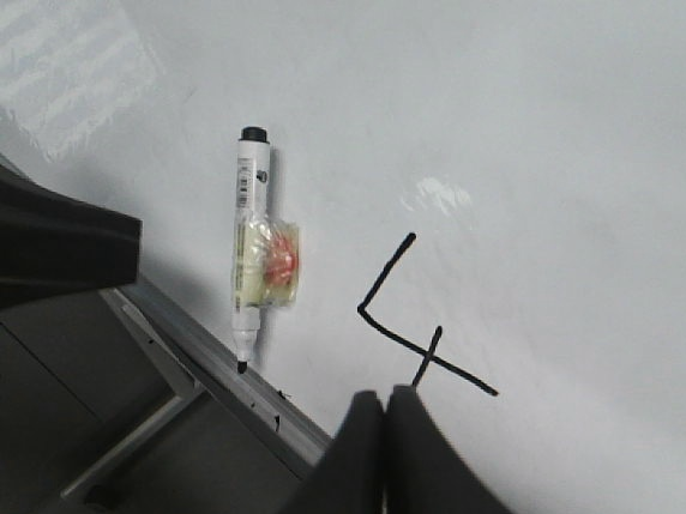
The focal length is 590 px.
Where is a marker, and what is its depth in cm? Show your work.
Pixel: (252, 146)
Opposite edges: (244, 372), (255, 128)
Apparent size = sqrt((255 - 244)^2 + (372 - 128)^2) = 244 px
Actual size: about 12.8 cm
Distance from the camera = focal length * actual size / apparent size = 590 * 12.8 / 244 = 31.0 cm
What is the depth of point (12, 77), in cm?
50.2
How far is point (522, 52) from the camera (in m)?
0.243
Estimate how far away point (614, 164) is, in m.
0.223
